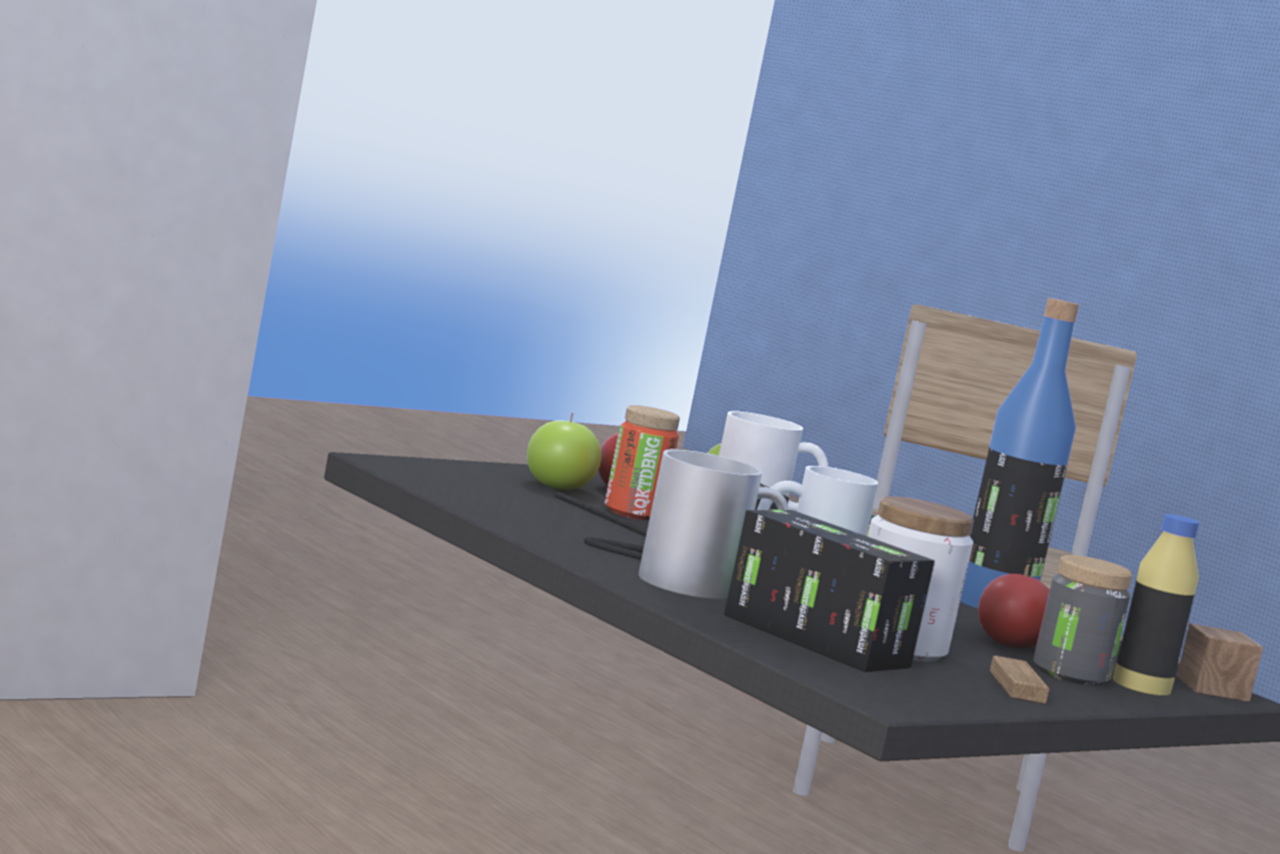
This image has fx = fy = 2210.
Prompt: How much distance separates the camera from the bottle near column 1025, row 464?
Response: 2.09 metres

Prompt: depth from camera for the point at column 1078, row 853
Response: 3.84 metres

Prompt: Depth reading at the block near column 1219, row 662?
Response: 1.94 metres

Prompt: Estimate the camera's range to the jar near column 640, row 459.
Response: 2.20 metres

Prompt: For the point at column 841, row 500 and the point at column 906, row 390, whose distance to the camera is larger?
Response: the point at column 906, row 390

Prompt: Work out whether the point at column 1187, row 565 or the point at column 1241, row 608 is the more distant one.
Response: the point at column 1241, row 608

